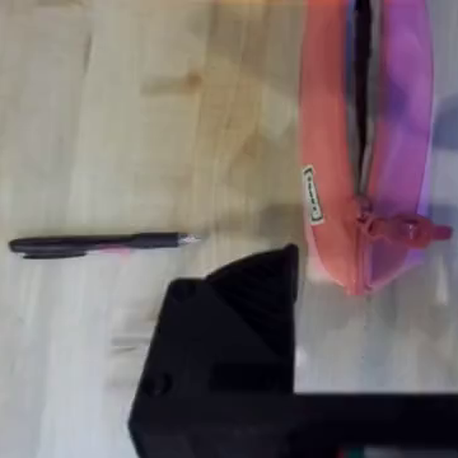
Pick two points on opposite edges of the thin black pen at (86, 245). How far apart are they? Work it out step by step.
Actual span ≈ 13.6 cm
Endpoints: (9, 249), (193, 241)
Span in pixels = sqrt((193 - 9)^2 + (249 - 241)^2) = 184 px
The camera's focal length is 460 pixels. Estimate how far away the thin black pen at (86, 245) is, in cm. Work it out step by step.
Depth = focal length * actual span / span in pixels = 460 * 13.6 / 184 = 34.0 cm
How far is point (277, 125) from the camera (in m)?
0.342
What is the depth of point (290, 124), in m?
0.341
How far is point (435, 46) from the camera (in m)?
0.338
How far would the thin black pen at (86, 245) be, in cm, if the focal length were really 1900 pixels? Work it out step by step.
Depth = focal length * actual span / span in pixels = 1900 * 13.6 / 184 = 140.4 cm
